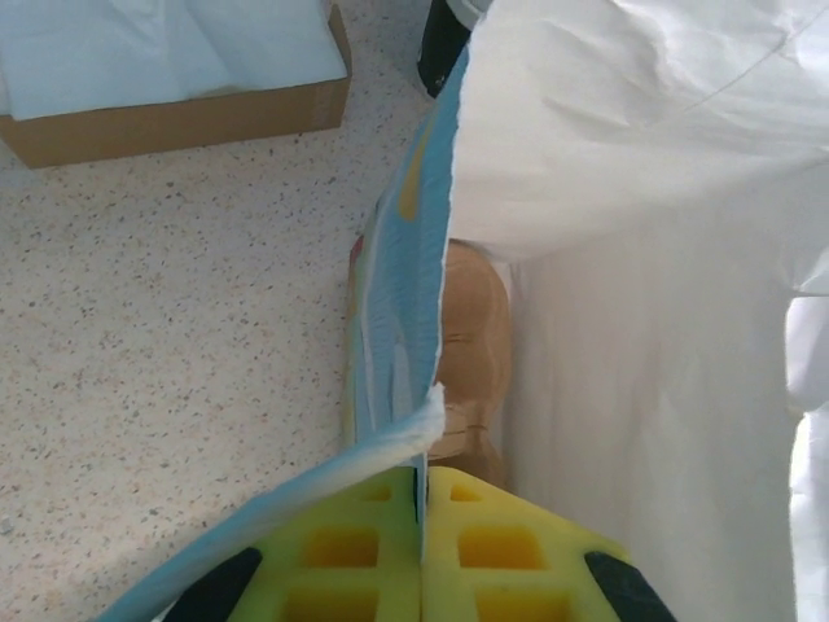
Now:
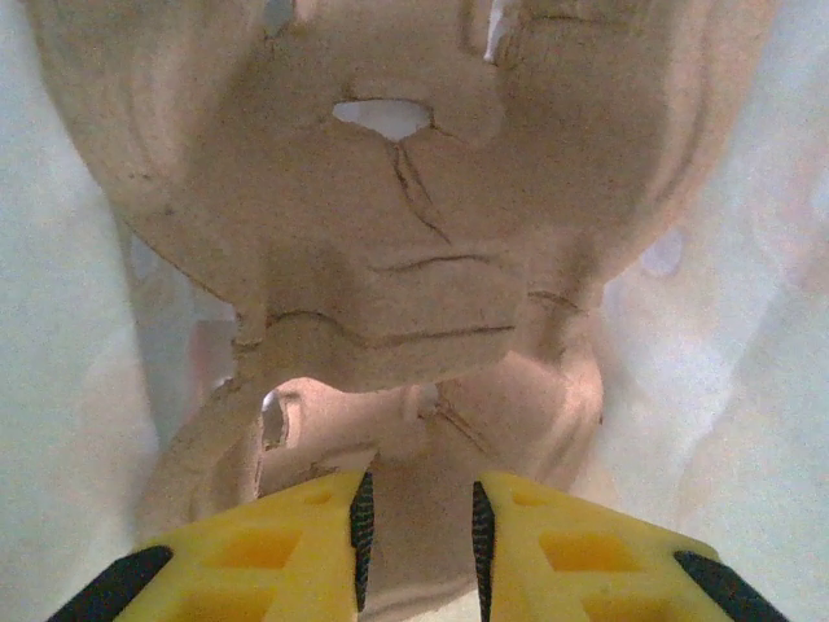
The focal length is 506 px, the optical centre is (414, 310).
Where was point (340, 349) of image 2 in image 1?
[472, 449]
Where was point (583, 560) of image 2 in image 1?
on the gripper
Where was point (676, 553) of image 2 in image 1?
on the gripper
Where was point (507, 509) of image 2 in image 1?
on the gripper
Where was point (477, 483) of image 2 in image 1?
on the gripper
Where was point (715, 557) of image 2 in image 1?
on the gripper
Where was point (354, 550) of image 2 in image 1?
on the gripper
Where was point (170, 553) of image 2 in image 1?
on the gripper
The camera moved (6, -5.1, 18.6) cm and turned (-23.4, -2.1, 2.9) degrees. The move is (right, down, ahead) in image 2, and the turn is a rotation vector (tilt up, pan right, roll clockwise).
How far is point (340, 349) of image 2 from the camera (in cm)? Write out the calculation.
Same point in image 1: (472, 449)
Lens distortion: small
Without the rotation = (472, 449) rotated by (23.4, 2.1, -2.9) degrees = (491, 235)
Shift in x = 491 - 340 = 151 px
Pixels from centre = 491 - 414 = 77 px
Depth = (focal length * move right - pixels from centre * move ahead) / shift = (506 * 6 - 77 * 18.6) / 151 = (3036 - 1432.2) / 151 = 1603.8 / 151 = 10.6 cm
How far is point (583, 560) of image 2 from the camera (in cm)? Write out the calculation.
Same point in image 1: it moves with the camera, so can't triangulate
Estimated depth: about 6.9 cm
